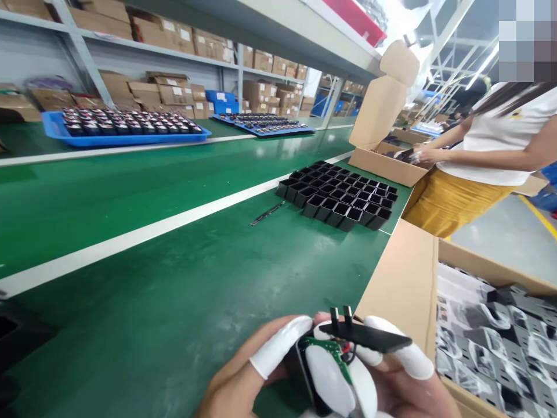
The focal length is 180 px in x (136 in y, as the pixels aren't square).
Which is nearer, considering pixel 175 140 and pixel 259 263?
pixel 259 263

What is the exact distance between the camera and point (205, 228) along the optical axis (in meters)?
0.371

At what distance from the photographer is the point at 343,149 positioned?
1818mm

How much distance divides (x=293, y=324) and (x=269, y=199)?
1.195 feet

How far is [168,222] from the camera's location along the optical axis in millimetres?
375

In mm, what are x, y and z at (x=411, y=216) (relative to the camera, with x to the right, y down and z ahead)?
(668, 51, 852)

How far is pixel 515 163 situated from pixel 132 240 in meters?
1.049

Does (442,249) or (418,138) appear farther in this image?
(418,138)

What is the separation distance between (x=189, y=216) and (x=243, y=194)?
14.6cm

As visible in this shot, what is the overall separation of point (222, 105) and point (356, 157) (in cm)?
310.6

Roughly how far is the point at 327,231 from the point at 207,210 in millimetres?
276

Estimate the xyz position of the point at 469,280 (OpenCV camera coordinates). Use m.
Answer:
(0.604, 0.300, 0.519)

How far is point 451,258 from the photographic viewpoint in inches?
21.41

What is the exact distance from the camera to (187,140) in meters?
0.713

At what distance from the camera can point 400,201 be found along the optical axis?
0.602 metres

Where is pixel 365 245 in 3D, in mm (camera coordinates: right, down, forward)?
(193, 107, 386)

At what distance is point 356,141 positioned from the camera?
27.54 inches

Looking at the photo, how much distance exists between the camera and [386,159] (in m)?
0.697

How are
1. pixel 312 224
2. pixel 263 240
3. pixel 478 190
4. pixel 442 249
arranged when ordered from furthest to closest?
pixel 478 190, pixel 442 249, pixel 312 224, pixel 263 240

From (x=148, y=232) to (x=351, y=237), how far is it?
1.325 ft

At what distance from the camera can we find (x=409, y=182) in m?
0.680

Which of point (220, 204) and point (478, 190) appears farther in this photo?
point (478, 190)

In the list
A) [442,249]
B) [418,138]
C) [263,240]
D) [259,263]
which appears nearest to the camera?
[259,263]
